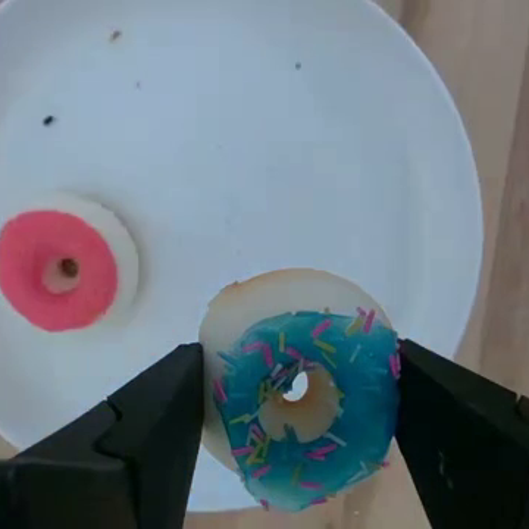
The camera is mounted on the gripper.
Sweeping upward from the bottom border of the picture, would the blue donut at pixel (x=296, y=472) be reached after the red donut at pixel (x=55, y=257)?
A. yes
B. no
=> B
If the blue donut at pixel (x=296, y=472) and the red donut at pixel (x=55, y=257) exchange spots in this image, where does the blue donut at pixel (x=296, y=472) sit relative to the red donut at pixel (x=55, y=257), right or left?
A. left
B. right
=> A
Which way in the image would the blue donut at pixel (x=296, y=472) need to slide to cover the red donut at pixel (x=55, y=257), right or left?
A. left
B. right
=> A
Would the blue donut at pixel (x=296, y=472) need a longer hook than the red donut at pixel (x=55, y=257) to pull it in to the camera?
A. yes
B. no
=> B
